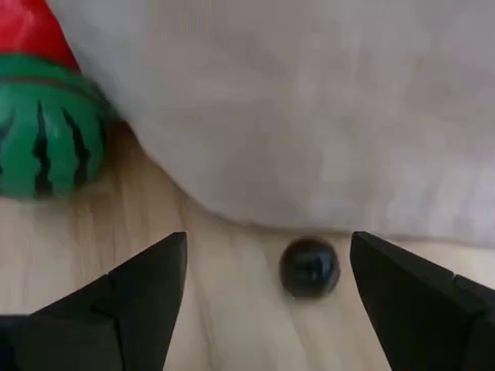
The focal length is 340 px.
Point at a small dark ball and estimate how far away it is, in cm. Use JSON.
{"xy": [308, 262], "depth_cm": 13.1}
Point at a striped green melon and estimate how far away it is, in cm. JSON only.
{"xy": [22, 116], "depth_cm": 12.0}
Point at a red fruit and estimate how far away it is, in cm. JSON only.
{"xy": [20, 29], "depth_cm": 15.0}
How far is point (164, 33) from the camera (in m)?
0.087
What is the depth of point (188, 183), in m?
0.136
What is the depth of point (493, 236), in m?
0.151
